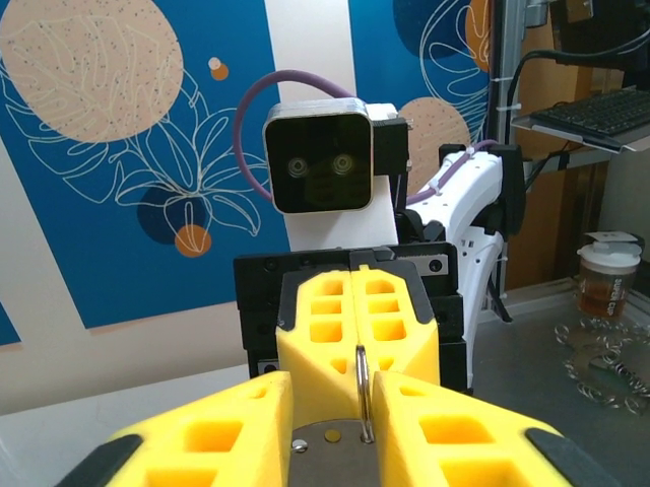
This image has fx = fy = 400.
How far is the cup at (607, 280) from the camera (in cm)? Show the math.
True size ≈ 14.2 cm
Opposite edges: (606, 317), (610, 242)
Size in the image = √((610 - 606)² + (317 - 242)²) = 75 px
Distance from the camera = focal length × true size / size in the image = 400 × 14.2 / 75 = 75.7 cm
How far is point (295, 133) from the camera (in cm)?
15.3
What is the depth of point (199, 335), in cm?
76.5
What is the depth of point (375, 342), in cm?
11.6
